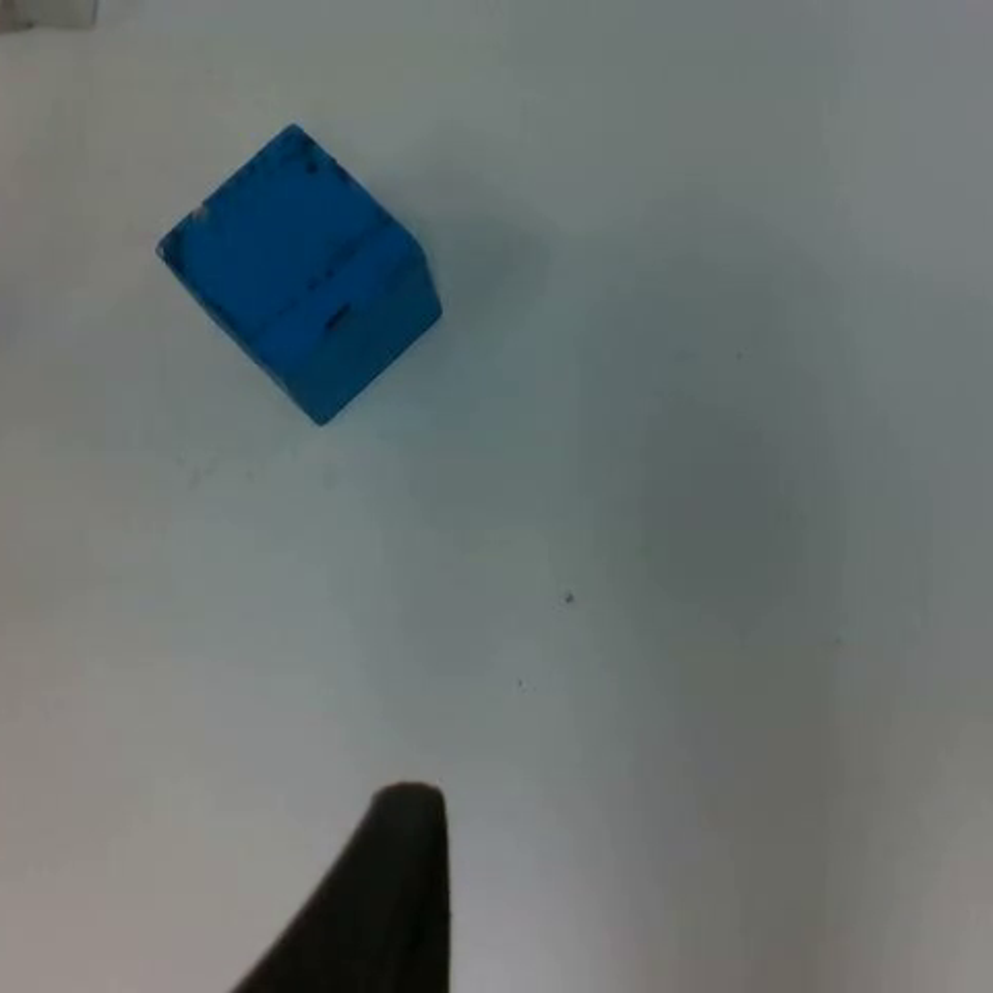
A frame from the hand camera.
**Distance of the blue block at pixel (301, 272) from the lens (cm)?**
Looks like 31.7 cm.

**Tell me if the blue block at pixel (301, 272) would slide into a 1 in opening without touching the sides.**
Nope

